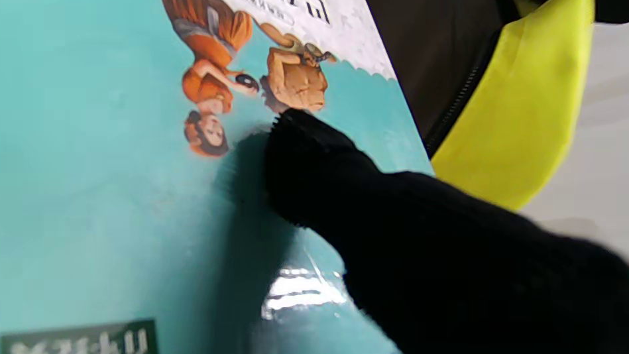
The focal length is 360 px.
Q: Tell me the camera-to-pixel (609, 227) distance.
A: About 19.8 in from the camera.
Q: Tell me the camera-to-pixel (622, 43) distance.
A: Pixel (622, 43) sits about 25.4 in away.
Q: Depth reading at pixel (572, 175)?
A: 22.2 in, roughly.
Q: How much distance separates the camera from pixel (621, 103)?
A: It's 23.2 in away.
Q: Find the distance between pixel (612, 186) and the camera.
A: The camera is 20.9 in from pixel (612, 186).
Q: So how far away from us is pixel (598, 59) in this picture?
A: That's 25.5 in.
